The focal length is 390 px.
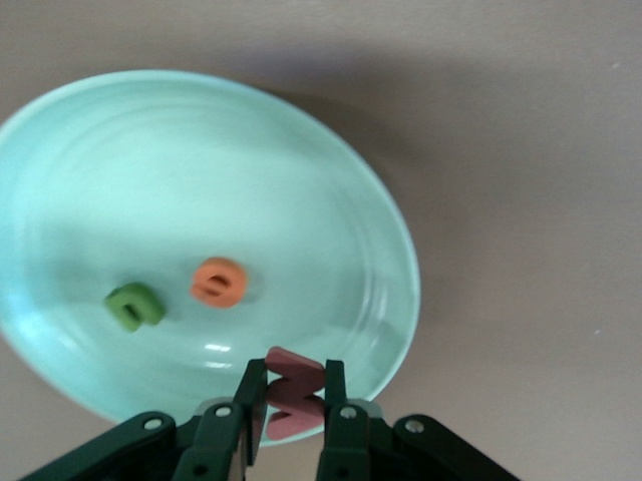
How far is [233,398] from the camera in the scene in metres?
0.129

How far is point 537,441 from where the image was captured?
0.243 metres

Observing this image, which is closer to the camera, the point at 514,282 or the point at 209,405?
the point at 209,405

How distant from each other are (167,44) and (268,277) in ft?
0.354

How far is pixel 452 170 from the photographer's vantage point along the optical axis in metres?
0.167

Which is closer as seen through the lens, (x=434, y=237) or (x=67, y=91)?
(x=67, y=91)

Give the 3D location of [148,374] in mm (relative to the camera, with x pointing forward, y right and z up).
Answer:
(218, -99, -75)

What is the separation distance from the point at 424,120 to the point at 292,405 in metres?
0.126

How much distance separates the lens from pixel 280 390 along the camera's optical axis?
15.2cm

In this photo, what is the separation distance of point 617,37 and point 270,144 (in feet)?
0.443

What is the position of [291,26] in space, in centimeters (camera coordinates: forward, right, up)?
(14.4, -1.2, 8.1)

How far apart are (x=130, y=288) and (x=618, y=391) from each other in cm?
27.4

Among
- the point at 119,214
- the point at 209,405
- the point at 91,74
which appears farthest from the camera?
the point at 119,214

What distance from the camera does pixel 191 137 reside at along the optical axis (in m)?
0.160

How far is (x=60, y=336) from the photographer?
0.201 meters

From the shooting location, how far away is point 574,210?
0.172m

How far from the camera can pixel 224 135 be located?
6.24 inches

